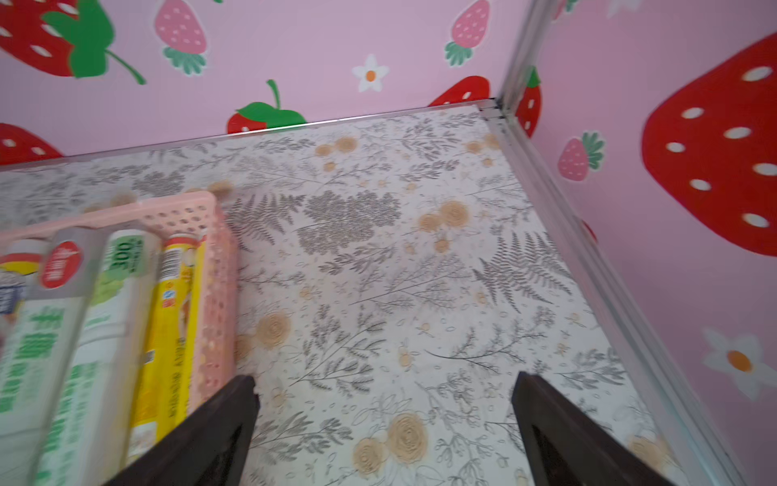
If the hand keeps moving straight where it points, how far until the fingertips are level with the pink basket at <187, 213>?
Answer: About 9.4 inches, forward only.
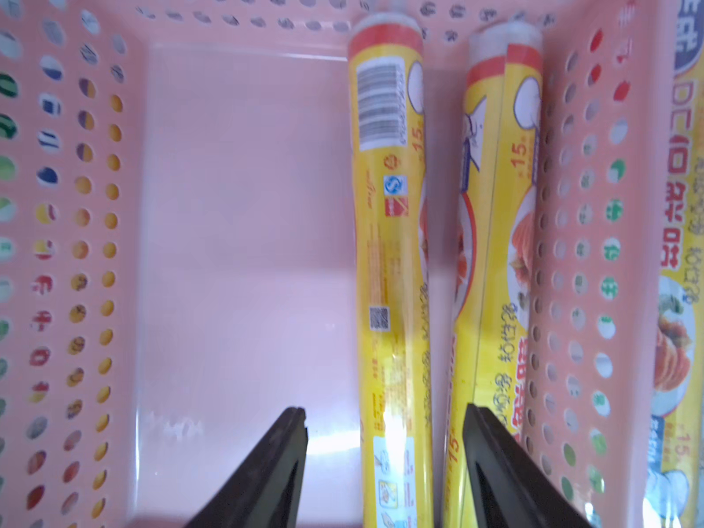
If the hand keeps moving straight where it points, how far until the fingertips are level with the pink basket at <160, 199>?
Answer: About 4.4 inches, forward only.
